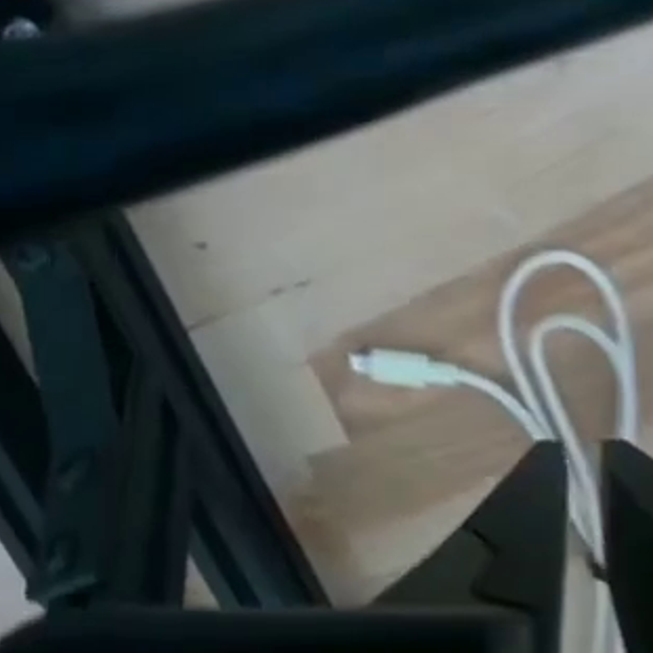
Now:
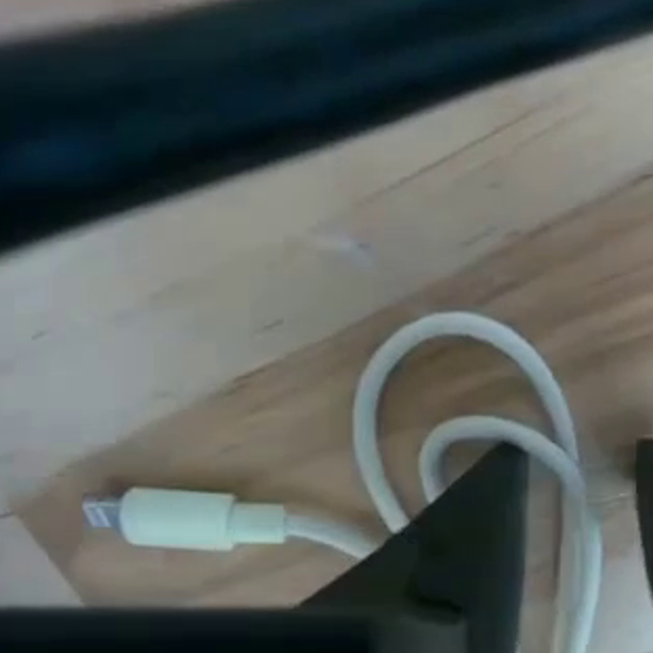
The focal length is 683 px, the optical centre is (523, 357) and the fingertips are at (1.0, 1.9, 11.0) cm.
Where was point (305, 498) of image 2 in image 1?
[470, 360]
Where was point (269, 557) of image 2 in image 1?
[447, 397]
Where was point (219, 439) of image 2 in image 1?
[425, 322]
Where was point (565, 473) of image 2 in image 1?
[614, 355]
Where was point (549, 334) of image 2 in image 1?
[614, 264]
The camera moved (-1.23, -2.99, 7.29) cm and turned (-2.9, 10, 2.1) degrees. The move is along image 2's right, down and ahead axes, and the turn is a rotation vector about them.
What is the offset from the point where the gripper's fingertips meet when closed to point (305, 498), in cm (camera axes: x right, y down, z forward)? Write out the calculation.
Same point in image 1: (470, 360)
Lens distortion: small
Corrected for the turn = (470, 360) rotated by (2.9, -10, -2.1) degrees = (347, 329)
Disparity in y = 329 - 498 = -169 px
Pixels from centre = 329 - 357 = -28 px
Depth = (focal length × move down - pixels from centre × move ahead) / disparity = (683 × (-2.99) - (-28) × 7.29) / (-169) = (-2042.17 - (-204.12)) / (-169) = -1838.05 / (-169) = 10.9 cm
Right of the camera = (x - centre x) × depth / focal length = (305 - 523) × 10.9 / 683 = -3.5 cm
Down from the camera = (y - centre y) × depth / focal length = (498 - 357) × 10.9 / 683 = 2.3 cm
From the fingertips = (right, down, depth) - fingertips = (-3.5, 2.3, 10.9) - (1.0, 1.9, 11.0) = (-4.5, 0.4, -0.1) cm
Would closing now pinch that exact spot? maybe
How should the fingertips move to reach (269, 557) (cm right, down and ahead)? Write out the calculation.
Same point in image 1: (447, 397)
Lens distortion: small
Corrected for the turn = (447, 397) rotated by (2.9, -10, -2.1) degrees = (324, 368)
Disparity in y = 368 - 557 = -189 px
Pixels from centre = 368 - 357 = 11 px
Depth = (focal length × move down - pixels from centre × move ahead) / disparity = (683 × (-2.99) - 11 × 7.29) / (-189) = (-2042.17 - 80.19) / (-189) = -2122.36 / (-189) = 11.2 cm
Right of the camera = (x - centre x) × depth / focal length = (269 - 523) × 11.2 / 683 = -4.2 cm
Down from the camera = (y - centre y) × depth / focal length = (557 - 357) × 11.2 / 683 = 3.3 cm
From the fingertips = (right, down, depth) - fingertips = (-4.2, 3.3, 11.2) - (1.0, 1.9, 11.0) = (-5.2, 1.4, 0.2) cm
Would closing now pinch that exact spot? no
